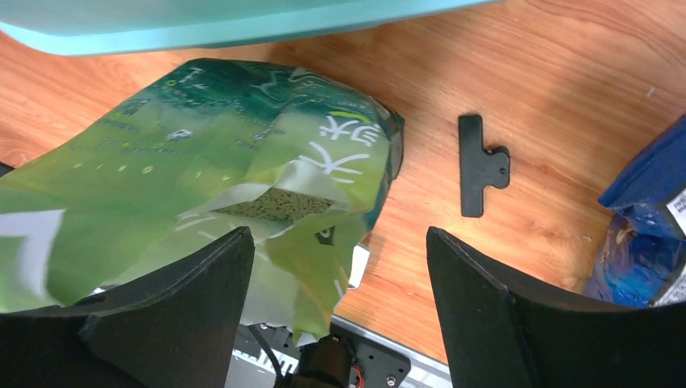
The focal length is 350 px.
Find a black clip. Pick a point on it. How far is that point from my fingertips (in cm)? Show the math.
Where the fingertips would meet: pixel (325, 234), depth ≈ 14.9 cm
Black clip: pixel (484, 165), depth ≈ 32.2 cm
Forward = object depth - fingertip depth = 32.2 - 14.9 = 17.3 cm
Right of the fingertips ≈ 14.1 cm
Down from the fingertips ≈ -4.3 cm
Total distance = √(forward² + right² + down²) = √(17.3² + 14.1² + (-4.3)²) = 22.7 cm
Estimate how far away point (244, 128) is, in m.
0.191
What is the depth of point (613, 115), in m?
0.302
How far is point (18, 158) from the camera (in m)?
0.415
